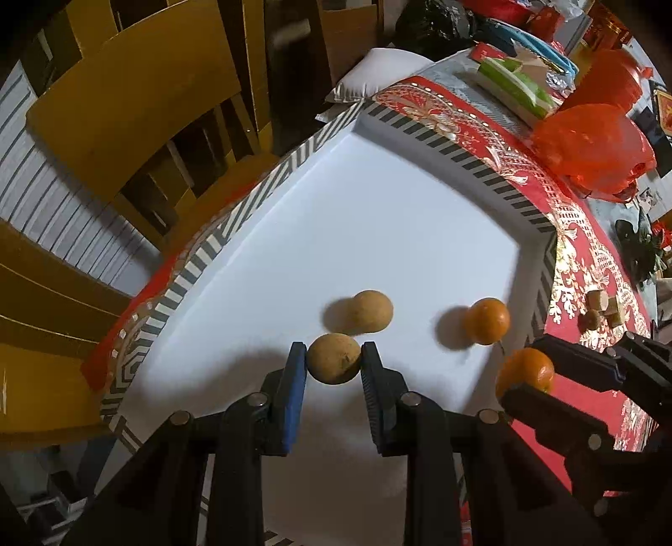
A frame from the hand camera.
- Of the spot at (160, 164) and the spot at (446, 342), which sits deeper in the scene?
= spot at (160, 164)
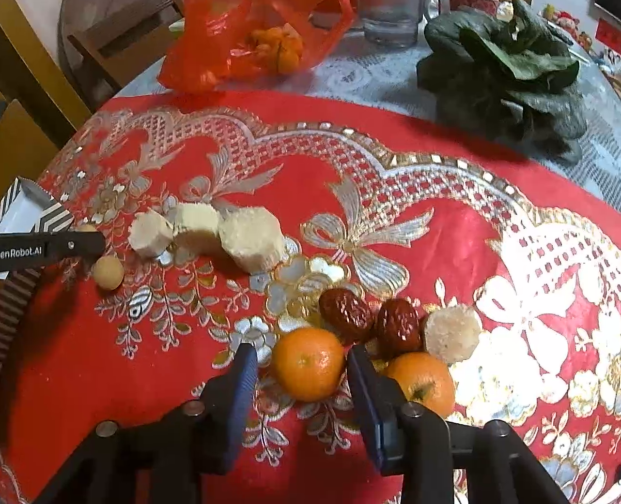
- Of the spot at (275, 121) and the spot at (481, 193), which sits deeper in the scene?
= spot at (275, 121)
